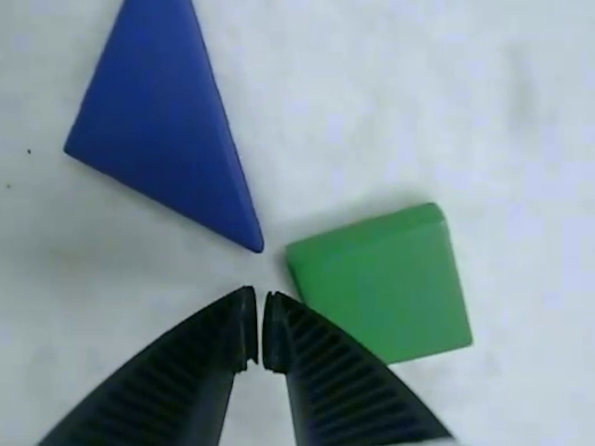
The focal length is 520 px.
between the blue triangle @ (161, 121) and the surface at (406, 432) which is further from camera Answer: blue triangle @ (161, 121)
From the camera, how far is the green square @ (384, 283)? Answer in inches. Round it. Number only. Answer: 5
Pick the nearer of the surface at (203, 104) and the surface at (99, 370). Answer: surface at (203, 104)
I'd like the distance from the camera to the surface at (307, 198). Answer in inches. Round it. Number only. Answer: 5
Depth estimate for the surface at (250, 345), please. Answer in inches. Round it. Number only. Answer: 5
